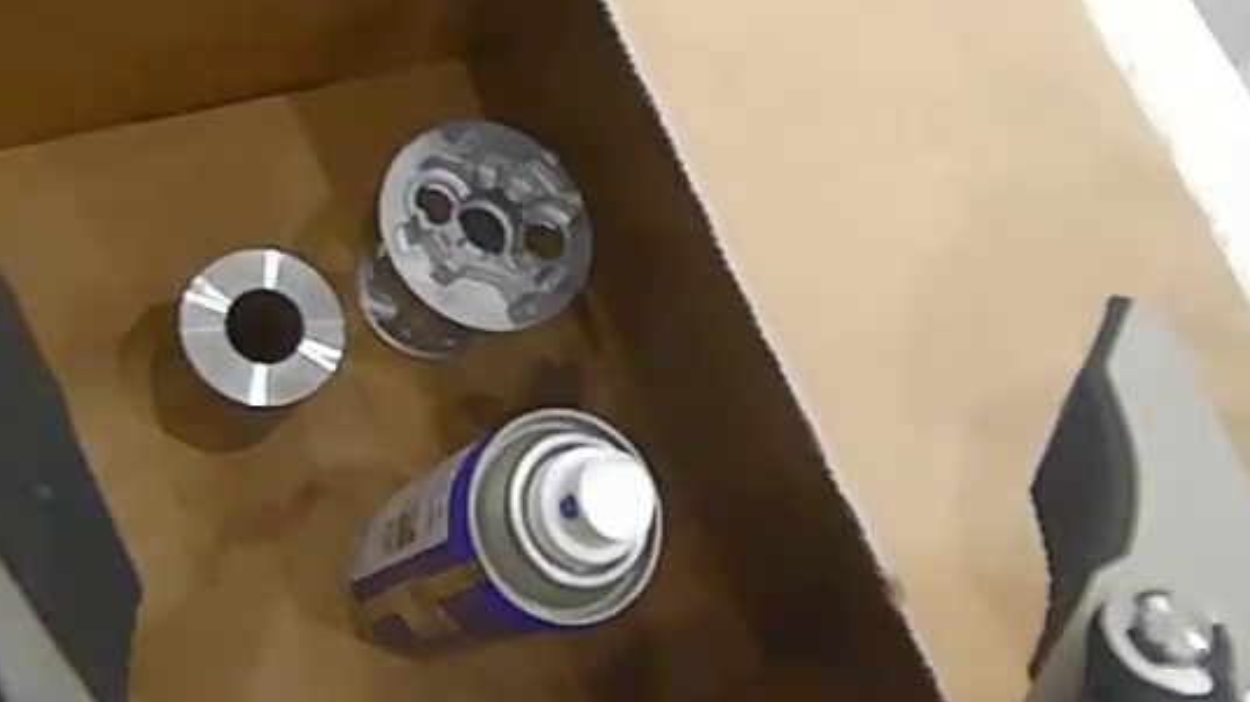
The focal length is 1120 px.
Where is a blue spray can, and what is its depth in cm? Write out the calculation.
Pixel: (502, 542)
Edges: (486, 434), (518, 634)
Span in pixels = sqrt((518 - 486)^2 + (634 - 434)^2) = 203 px
Physical span ≈ 4.0 cm
Depth = focal length * physical span / span in pixels = 1120 * 4.0 / 203 = 22.1 cm
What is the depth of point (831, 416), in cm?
21.3
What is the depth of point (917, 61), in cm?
24.1
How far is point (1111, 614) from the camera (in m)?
0.085
